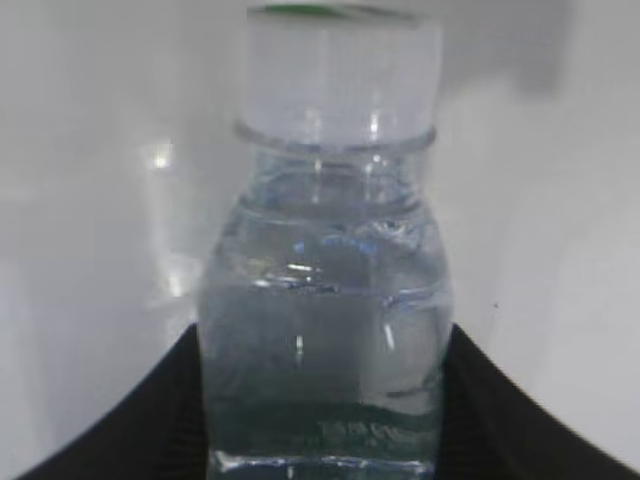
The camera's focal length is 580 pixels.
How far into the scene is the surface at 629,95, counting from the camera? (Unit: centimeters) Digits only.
13.5
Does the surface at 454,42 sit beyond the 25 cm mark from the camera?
No
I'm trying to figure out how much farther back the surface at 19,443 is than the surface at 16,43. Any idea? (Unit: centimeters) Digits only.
4.7
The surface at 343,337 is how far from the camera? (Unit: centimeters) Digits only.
8.9
